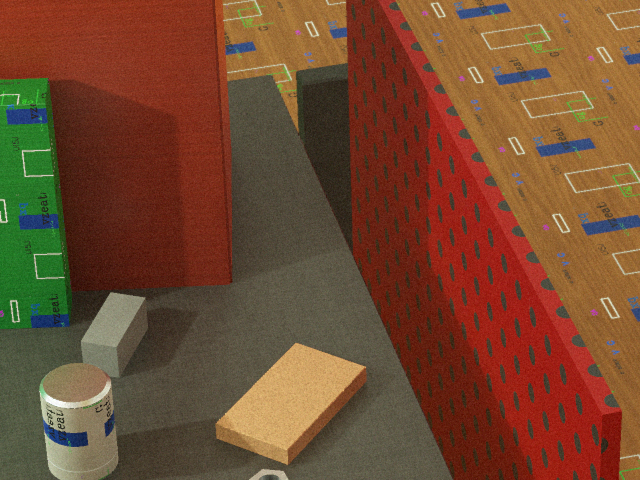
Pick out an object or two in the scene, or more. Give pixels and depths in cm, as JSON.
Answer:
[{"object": "can", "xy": [79, 422], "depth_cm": 263.4}, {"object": "block", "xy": [115, 333], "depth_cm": 282.9}]

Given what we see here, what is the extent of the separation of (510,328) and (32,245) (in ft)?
1.766

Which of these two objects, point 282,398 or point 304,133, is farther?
point 304,133

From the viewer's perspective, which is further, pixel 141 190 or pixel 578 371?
pixel 141 190

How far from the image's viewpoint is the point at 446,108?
2933 mm

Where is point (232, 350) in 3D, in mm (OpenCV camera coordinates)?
(-98, 124, 2868)

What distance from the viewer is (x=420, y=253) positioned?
10.307 ft

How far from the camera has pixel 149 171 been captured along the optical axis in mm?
2878

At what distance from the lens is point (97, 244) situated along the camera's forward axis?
293.2 centimetres

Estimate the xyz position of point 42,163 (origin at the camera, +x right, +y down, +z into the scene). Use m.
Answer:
(-0.301, -0.083, 2.785)

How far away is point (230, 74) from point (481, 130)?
0.524m

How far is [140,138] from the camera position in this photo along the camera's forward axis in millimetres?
2852

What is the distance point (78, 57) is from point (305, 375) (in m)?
0.425

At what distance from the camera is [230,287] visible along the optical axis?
296.6 cm

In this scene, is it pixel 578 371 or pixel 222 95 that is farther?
pixel 222 95

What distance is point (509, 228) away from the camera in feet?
8.967

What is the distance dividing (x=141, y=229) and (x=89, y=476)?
14.13 inches

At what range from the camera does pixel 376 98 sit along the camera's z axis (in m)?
3.245
